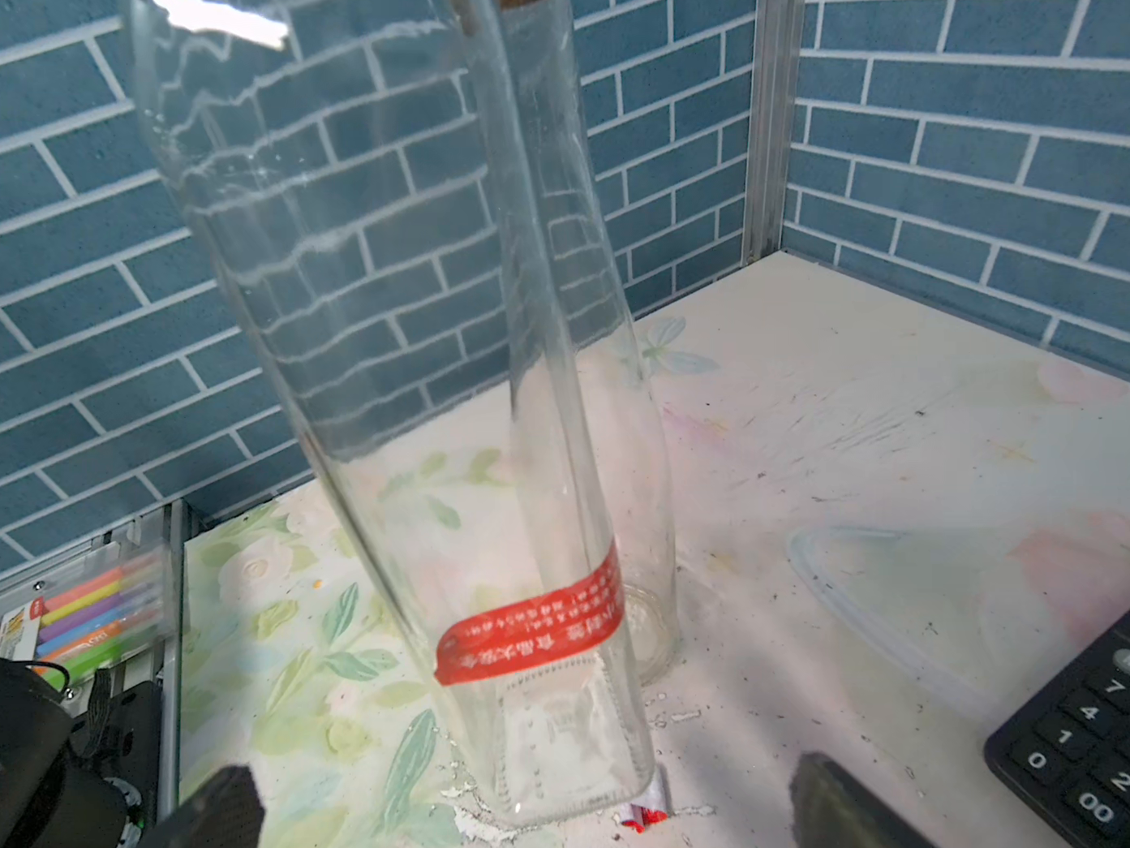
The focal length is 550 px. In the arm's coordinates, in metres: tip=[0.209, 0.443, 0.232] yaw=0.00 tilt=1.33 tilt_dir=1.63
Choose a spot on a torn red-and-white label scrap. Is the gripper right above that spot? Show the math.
Torn red-and-white label scrap: pixel (647, 814)
Spot straight below the gripper: below the image
Error right in the image ≈ 0.024 m
Error up in the image ≈ 0.068 m
Image right, in the arm's axes = (cos(yaw), sin(yaw)) = (cos(0.00), sin(0.00)) = (1.000, 0.000)
Image up, in the arm's axes = (-sin(yaw), cos(yaw)) = (0.000, 1.000)
Move = error right × image right + error up × image up = 0.024 × (1.000, 0.000) + 0.068 × (0.000, 1.000) = (0.024, 0.068) m
Target = tip + move = (0.209, 0.443) + (0.024, 0.068) = (0.233, 0.511) m
Length of the move = √(0.024² + 0.068²) = 0.072 m
Lined up (within 0.02 m)? 0.072 ≥ 0.02, so no
